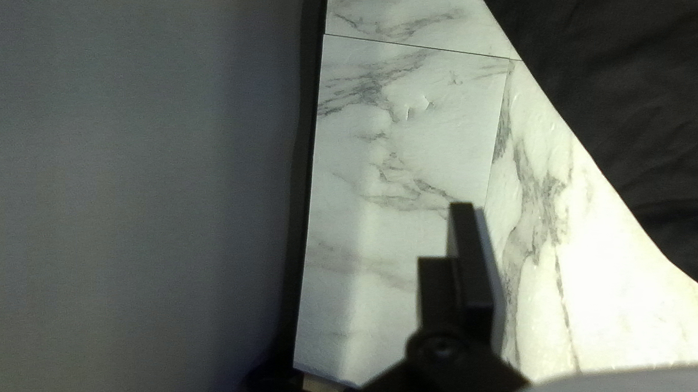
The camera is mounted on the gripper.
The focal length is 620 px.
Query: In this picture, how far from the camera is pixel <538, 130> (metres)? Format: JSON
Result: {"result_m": 0.467}
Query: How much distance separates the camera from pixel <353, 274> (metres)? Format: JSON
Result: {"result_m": 0.559}
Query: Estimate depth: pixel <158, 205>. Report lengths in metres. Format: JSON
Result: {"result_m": 0.444}
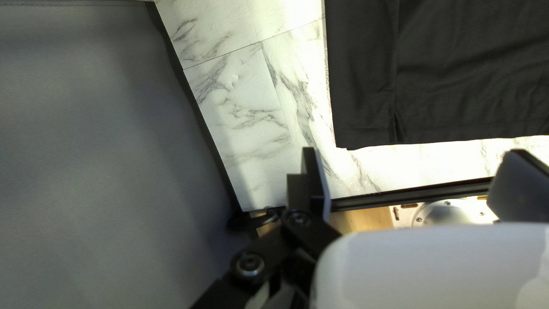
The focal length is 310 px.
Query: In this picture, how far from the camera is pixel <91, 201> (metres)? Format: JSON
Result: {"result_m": 0.403}
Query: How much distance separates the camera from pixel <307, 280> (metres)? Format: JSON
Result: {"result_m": 0.109}
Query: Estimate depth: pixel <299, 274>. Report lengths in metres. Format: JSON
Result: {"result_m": 0.110}
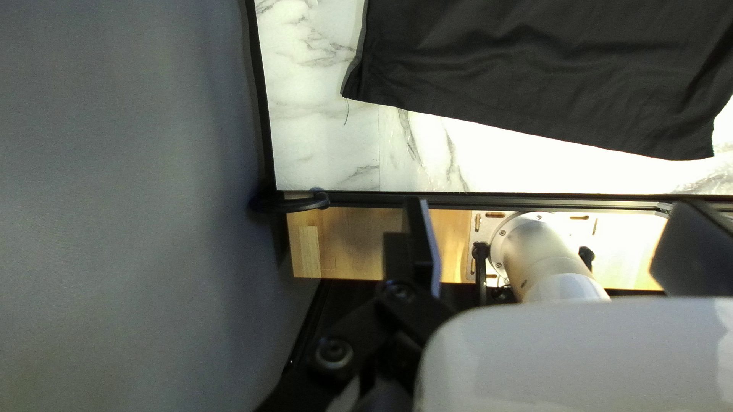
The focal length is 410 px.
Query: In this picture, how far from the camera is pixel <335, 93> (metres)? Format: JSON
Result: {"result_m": 0.568}
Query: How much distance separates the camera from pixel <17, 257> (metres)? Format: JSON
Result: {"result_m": 0.263}
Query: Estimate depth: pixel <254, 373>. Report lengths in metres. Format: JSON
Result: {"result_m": 0.646}
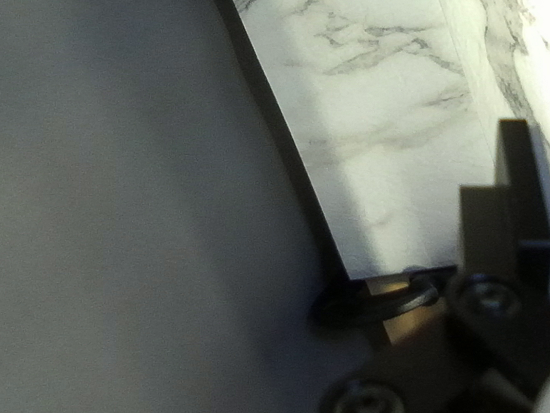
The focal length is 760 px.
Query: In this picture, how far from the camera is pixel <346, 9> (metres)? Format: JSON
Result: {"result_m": 0.556}
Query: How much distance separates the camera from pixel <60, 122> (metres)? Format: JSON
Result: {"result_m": 0.497}
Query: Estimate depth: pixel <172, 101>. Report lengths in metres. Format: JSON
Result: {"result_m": 0.574}
